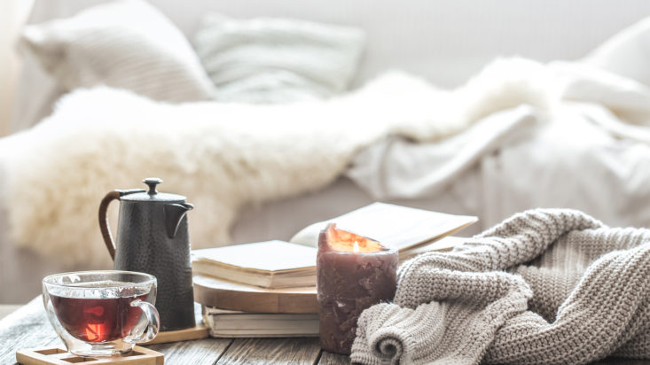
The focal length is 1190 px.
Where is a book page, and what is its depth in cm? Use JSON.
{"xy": [390, 226], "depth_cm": 140.0}
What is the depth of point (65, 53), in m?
2.746
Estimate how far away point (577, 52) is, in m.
3.229
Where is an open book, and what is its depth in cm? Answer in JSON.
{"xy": [301, 256], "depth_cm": 136.6}
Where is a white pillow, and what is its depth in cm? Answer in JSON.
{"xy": [278, 58], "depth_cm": 303.7}
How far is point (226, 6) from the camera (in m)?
3.308
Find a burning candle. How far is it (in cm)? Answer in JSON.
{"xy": [350, 283], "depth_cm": 119.5}
